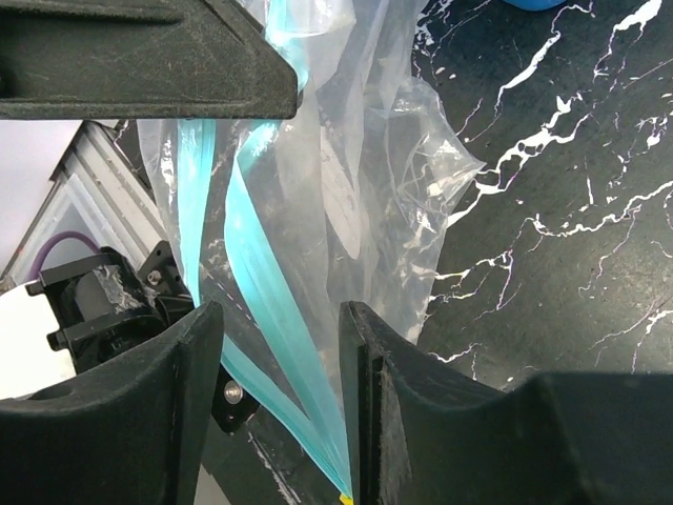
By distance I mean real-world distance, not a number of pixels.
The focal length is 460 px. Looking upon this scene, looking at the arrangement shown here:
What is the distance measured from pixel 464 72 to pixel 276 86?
0.908ft

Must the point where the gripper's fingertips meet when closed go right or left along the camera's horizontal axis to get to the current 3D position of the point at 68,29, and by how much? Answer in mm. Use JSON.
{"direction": "left", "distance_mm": 43}

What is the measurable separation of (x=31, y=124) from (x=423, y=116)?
45.2 cm

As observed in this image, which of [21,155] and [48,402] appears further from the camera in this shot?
[21,155]

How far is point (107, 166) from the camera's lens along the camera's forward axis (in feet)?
1.742

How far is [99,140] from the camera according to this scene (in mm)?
547

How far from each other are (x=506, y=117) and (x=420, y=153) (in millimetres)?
64

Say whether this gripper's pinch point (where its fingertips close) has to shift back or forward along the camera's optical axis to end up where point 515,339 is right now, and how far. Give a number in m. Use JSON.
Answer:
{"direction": "forward", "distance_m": 0.161}

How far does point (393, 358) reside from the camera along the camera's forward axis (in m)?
0.094

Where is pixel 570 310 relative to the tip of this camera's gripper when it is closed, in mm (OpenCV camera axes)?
(166, 18, 150)

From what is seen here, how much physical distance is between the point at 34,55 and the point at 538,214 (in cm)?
29.6

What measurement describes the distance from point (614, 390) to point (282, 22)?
0.114 meters

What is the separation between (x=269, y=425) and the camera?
1.250ft

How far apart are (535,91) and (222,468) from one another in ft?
1.291

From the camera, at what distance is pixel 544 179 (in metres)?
0.316

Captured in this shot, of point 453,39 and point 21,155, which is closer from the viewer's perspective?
point 453,39

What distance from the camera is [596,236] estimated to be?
297 mm

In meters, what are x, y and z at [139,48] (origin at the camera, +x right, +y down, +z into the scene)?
(-0.047, -0.049, 0.106)

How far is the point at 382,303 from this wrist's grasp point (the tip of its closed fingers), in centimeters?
20.1

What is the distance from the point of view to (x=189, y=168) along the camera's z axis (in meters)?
0.136

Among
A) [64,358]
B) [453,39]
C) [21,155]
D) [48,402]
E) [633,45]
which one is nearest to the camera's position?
[48,402]

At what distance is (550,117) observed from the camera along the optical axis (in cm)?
31.9

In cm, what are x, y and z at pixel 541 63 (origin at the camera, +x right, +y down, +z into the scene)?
(14.2, -13.1, 32.7)

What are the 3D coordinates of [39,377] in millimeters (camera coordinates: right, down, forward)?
(-185, 78, 269)

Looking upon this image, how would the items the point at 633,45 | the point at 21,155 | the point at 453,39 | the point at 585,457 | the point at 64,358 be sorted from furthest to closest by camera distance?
the point at 21,155
the point at 453,39
the point at 633,45
the point at 64,358
the point at 585,457

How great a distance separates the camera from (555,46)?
0.325m

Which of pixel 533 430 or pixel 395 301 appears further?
pixel 395 301
